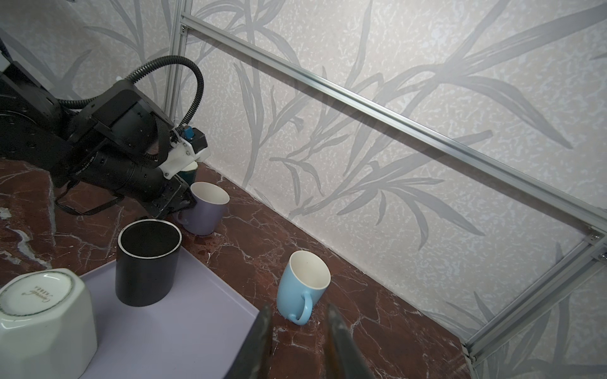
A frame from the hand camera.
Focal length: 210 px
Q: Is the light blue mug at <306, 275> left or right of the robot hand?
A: Right
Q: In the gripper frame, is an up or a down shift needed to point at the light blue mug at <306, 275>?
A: Down
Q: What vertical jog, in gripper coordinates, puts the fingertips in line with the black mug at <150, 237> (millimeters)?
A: Down by 130 millimetres
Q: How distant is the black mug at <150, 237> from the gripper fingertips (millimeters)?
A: 346 millimetres
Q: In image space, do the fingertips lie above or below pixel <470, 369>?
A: Above
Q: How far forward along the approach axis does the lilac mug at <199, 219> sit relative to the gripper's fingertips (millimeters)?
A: 327 millimetres
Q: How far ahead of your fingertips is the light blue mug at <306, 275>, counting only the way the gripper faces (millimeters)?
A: 255 millimetres
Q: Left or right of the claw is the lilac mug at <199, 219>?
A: Left
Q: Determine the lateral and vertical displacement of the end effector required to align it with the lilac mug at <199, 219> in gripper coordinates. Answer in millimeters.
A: Left by 216 millimetres; down by 171 millimetres
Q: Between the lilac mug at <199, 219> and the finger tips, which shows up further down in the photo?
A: The finger tips
